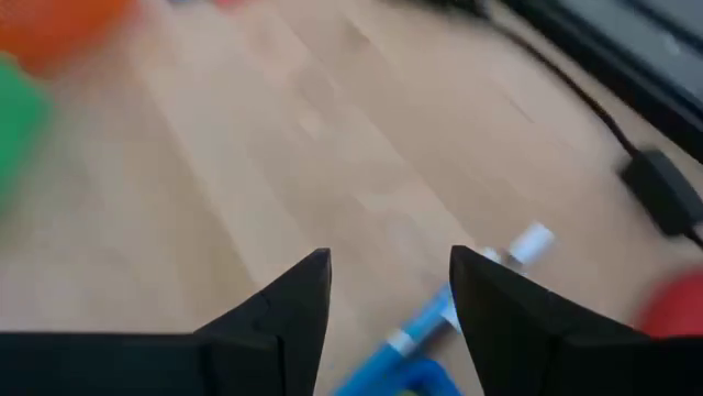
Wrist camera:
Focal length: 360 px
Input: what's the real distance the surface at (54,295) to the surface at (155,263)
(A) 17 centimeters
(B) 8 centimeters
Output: (B)
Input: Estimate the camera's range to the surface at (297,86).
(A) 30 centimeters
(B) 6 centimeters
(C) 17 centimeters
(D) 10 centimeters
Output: (A)
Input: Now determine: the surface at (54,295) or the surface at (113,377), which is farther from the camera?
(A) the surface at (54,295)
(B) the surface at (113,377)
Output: (A)
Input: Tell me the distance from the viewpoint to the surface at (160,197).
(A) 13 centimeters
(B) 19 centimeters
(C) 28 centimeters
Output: (C)
